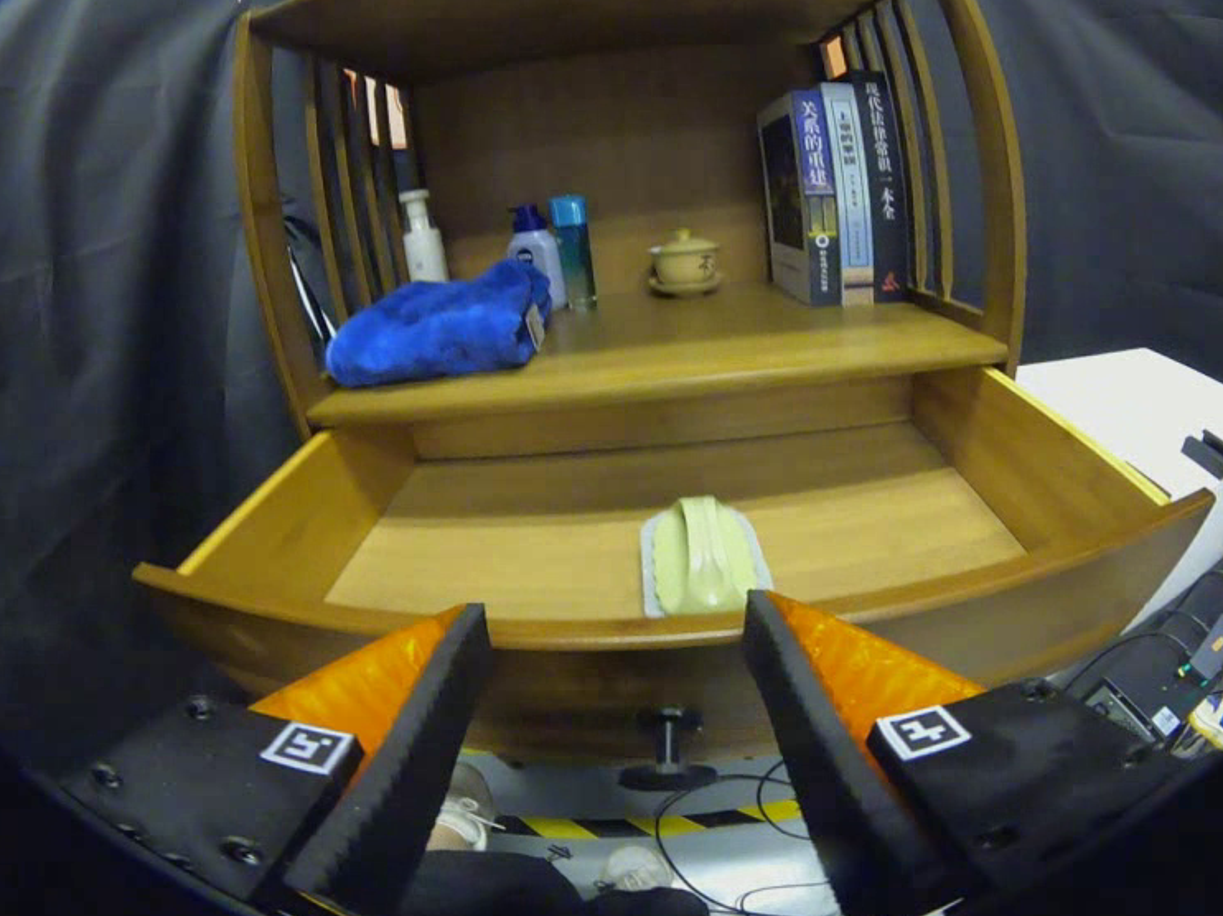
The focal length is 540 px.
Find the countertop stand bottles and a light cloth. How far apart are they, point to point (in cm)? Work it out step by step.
Countertop stand bottles: at (549, 252), depth ≈ 59.3 cm
Light cloth: at (702, 556), depth ≈ 31.3 cm
Gap in the image plane ≈ 32.5 cm
Depth gap = 59.3 − 31.3 = 28.0 cm
Distance = √(gap in the image plane² + depth gap²) = √(32.5² + 28.0²) = 42.9 cm
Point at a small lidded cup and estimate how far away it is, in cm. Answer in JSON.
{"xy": [684, 262], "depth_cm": 58.5}
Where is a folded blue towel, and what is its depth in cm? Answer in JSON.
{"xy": [439, 328], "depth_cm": 39.2}
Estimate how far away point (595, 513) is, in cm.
41.4
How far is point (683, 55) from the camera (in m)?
0.563
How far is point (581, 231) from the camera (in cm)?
58.0
